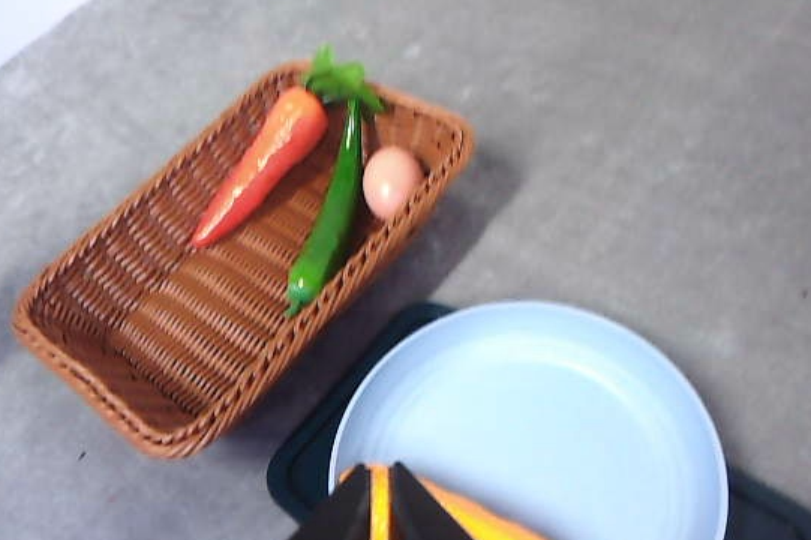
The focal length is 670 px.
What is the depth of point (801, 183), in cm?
44.9
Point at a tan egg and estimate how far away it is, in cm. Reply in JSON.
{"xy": [393, 183], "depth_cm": 46.2}
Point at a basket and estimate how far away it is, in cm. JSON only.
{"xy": [171, 324], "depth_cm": 48.6}
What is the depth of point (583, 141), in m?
0.51
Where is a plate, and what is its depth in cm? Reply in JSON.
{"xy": [559, 414], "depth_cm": 38.9}
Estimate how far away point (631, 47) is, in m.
0.56
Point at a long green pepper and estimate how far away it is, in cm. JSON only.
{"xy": [330, 218], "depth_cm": 46.6}
